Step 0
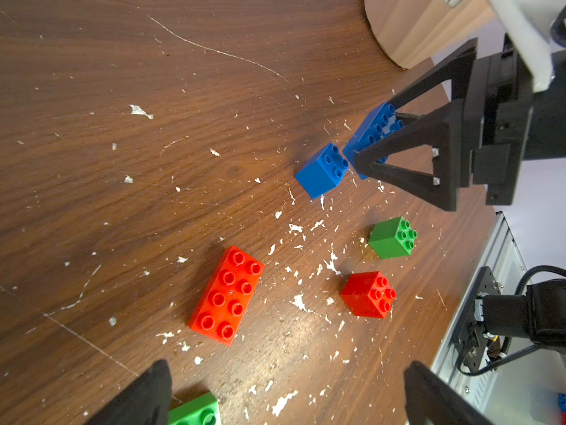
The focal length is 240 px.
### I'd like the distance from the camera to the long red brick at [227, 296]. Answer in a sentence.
The long red brick at [227, 296] lies at roughly 0.175 m from the camera.

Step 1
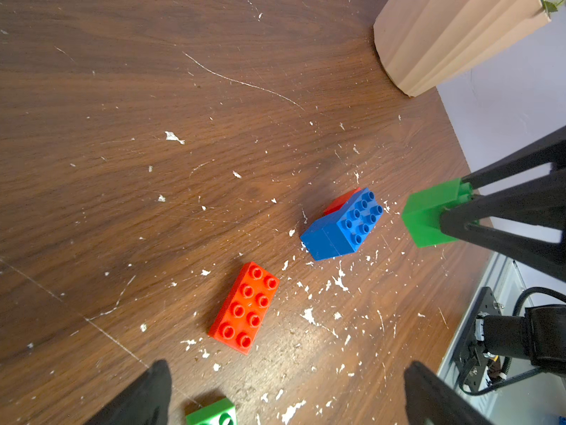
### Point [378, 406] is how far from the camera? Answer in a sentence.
Point [378, 406] appears at a camera distance of 0.260 m.

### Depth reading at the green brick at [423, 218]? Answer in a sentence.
Seen from the camera, the green brick at [423, 218] lies at a depth of 0.178 m.

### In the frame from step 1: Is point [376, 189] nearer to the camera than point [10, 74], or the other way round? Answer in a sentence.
Of point [10, 74] and point [376, 189], the lower depth value goes to point [10, 74].

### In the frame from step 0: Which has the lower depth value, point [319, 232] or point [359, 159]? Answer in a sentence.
Measured from the camera, the closer of point [319, 232] and point [359, 159] is point [359, 159].

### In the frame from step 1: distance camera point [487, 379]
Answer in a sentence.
The distance from the camera to point [487, 379] is 0.373 m.

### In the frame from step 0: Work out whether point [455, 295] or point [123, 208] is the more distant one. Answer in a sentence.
Between point [455, 295] and point [123, 208], the more distant from the lens is point [455, 295].

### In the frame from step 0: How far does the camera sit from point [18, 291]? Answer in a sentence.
Looking through the camera, point [18, 291] is about 0.134 m away.

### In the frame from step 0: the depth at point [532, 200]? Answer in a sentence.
The depth of point [532, 200] is 0.527 m.

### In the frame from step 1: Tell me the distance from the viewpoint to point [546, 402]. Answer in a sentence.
The range from the camera to point [546, 402] is 0.508 m.

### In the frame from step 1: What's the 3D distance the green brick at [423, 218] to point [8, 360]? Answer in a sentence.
A straight line from the green brick at [423, 218] to point [8, 360] would be 0.274 m long.

